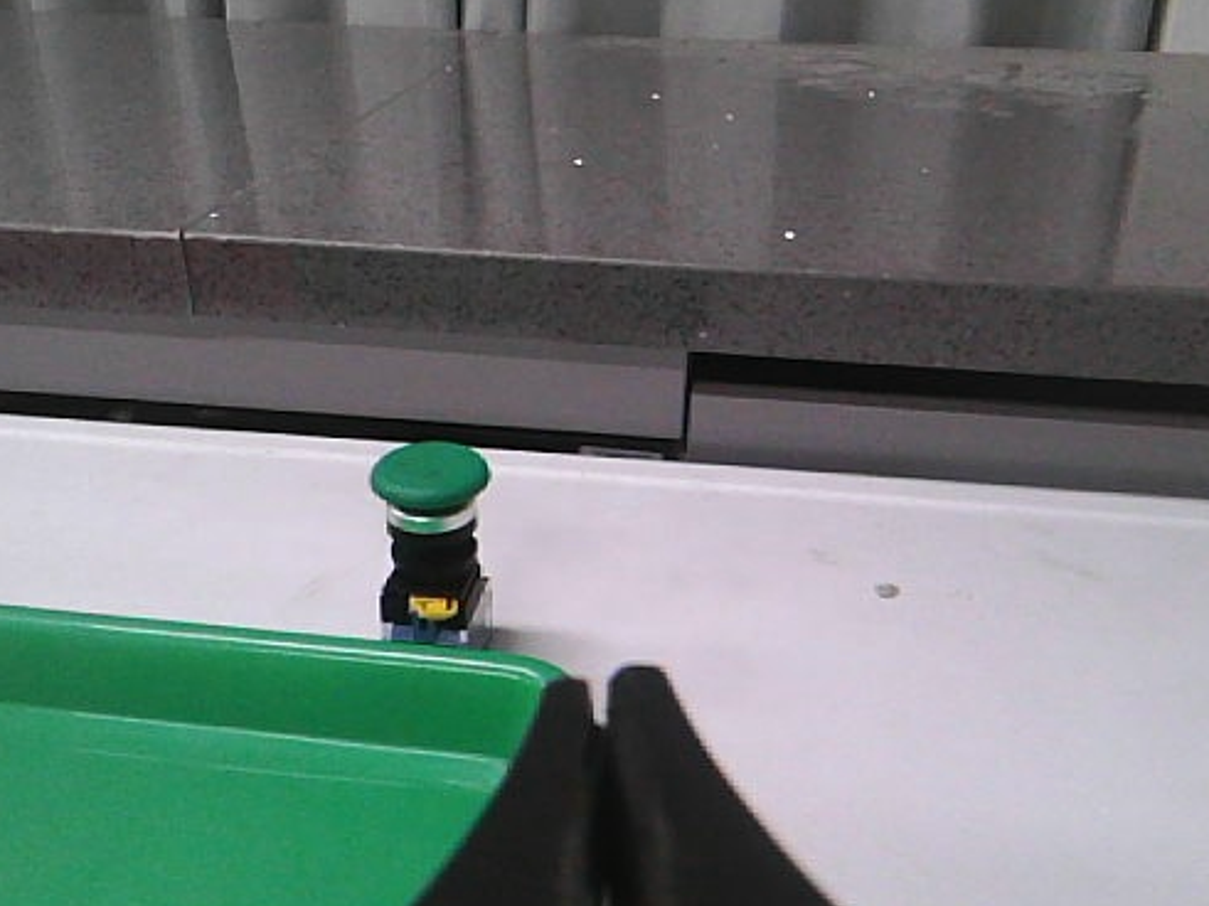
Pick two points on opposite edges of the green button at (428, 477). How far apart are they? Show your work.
True size: about 3.7 cm
Edges: (370, 477), (488, 477)
Size in the image = 488 - 370 = 118 px
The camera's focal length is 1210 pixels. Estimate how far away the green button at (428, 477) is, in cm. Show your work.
Distance = focal length * true size / size in the image = 1210 * 3.7 / 118 = 37.9 cm
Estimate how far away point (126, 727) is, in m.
0.39
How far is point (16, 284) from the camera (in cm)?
55.4
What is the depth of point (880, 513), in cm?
52.0
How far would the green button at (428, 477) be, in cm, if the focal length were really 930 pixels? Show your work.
Distance = focal length * true size / size in the image = 930 * 3.7 / 118 = 29.2 cm
